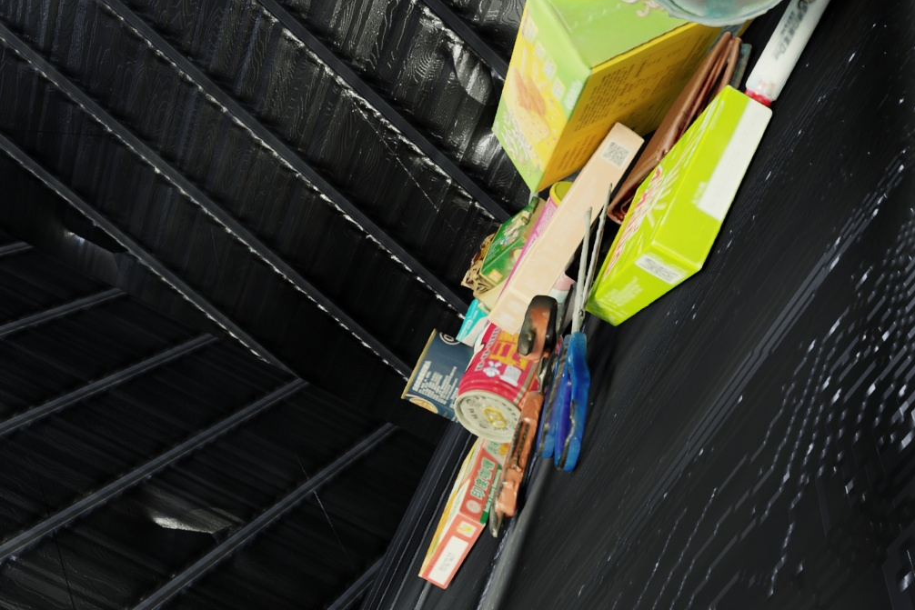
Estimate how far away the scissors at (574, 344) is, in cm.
46.2
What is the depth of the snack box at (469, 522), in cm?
70.7
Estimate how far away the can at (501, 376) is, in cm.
67.5
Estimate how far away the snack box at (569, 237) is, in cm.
61.5
